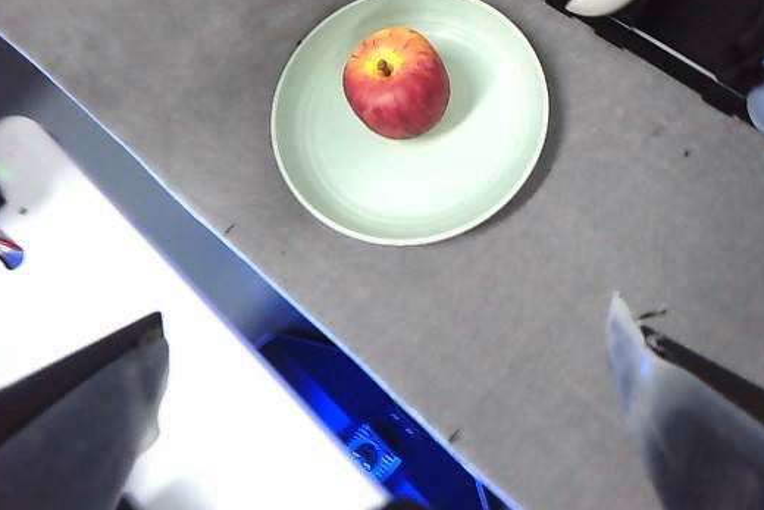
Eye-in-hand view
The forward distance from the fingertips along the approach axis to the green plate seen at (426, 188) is 33.3 cm.
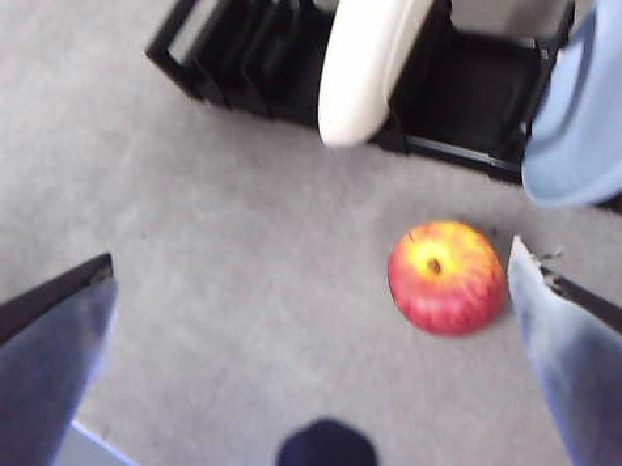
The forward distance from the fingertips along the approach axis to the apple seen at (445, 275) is 19.2 cm.
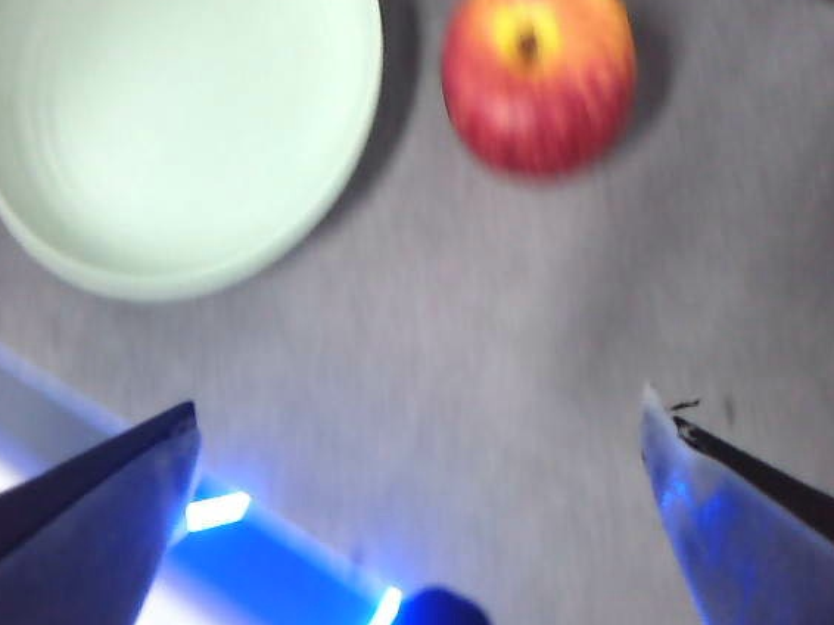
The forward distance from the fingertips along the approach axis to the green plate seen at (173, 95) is 21.8 cm.
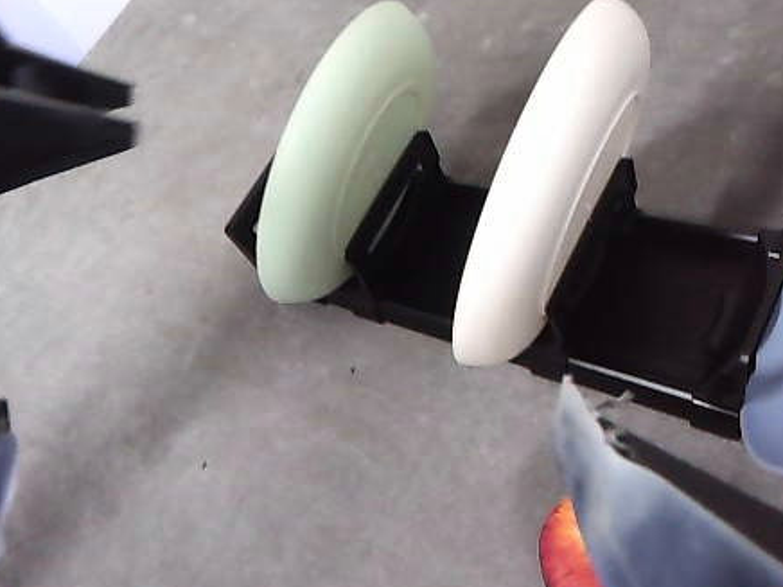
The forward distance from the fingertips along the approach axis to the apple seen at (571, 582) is 16.6 cm.
